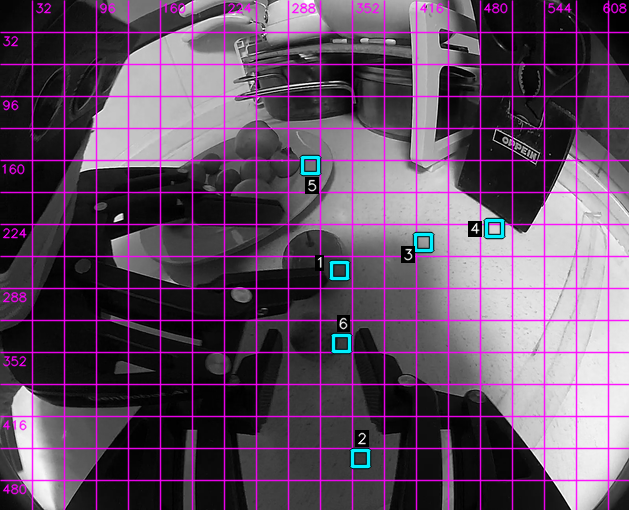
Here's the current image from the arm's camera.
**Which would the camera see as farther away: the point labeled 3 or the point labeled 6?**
From the camera's viewpoint, the farther of the point labeled 3 and the point labeled 6 is the point labeled 3.

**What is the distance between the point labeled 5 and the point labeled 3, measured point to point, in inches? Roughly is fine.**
From the point labeled 5 to the point labeled 3 it is 5 inches.

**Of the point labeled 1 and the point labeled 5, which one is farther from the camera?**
From the camera's viewpoint, the farther of the point labeled 5 and the point labeled 1 is the point labeled 5.

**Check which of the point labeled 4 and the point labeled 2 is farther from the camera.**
Depth comparison of the point labeled 4 and the point labeled 2: the farther is the point labeled 4.

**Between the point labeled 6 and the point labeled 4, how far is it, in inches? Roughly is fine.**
The point labeled 4 and the point labeled 6 sit about 6 inches from each other.

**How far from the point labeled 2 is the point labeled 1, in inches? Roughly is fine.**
The distance from the point labeled 1 to the point labeled 2 is 4 inches.

